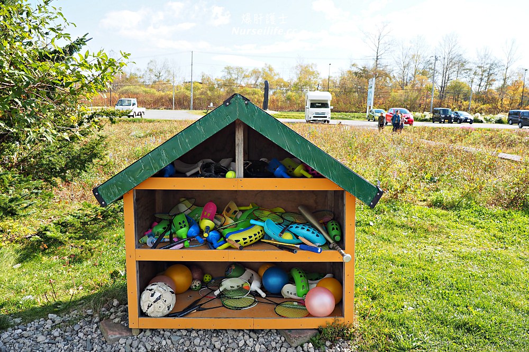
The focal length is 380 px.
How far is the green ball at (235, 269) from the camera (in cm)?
441.4
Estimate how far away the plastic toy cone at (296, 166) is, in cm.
384.5
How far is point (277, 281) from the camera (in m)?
4.125
